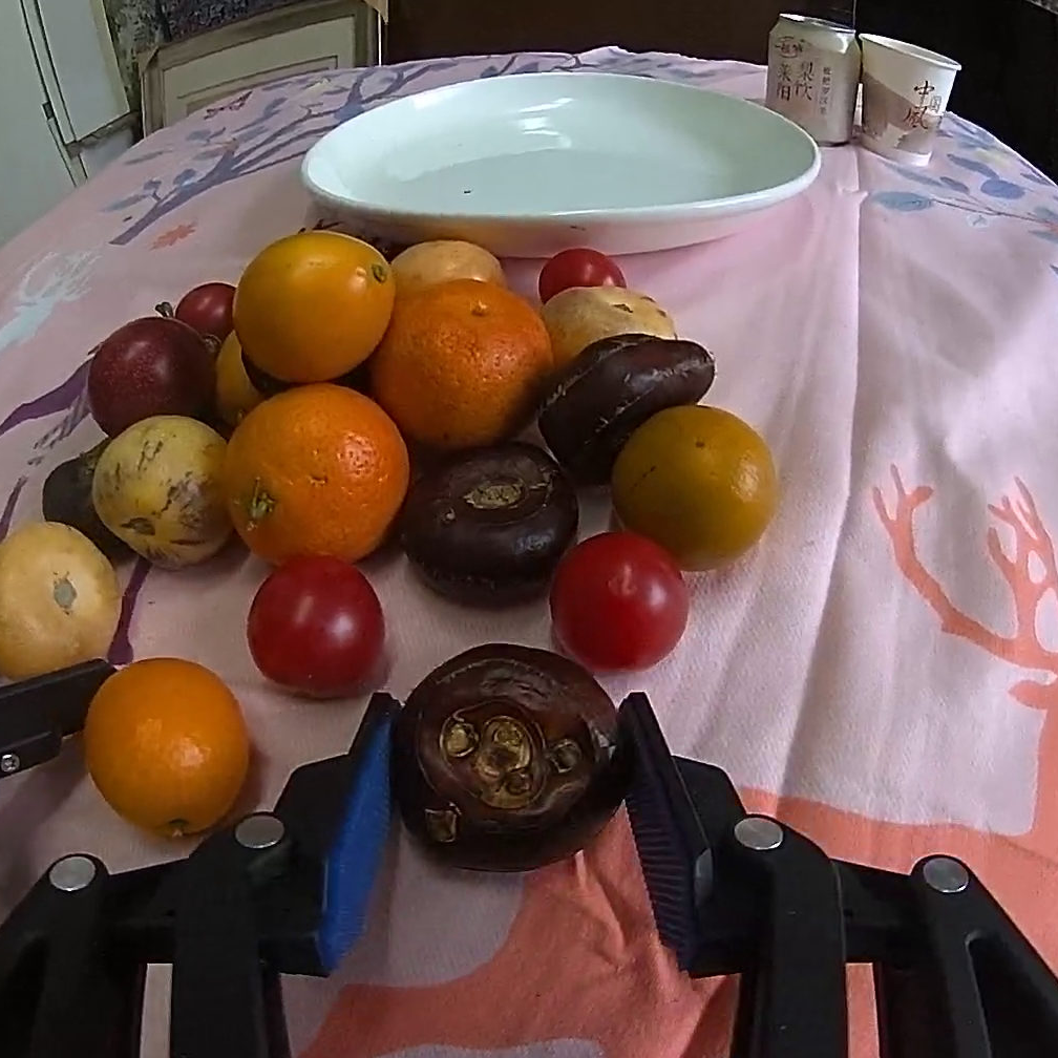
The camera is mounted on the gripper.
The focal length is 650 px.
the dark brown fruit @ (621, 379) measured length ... 1.6 inches
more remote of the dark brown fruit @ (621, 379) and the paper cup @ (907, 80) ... the paper cup
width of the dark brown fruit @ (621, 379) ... 0.8 inches
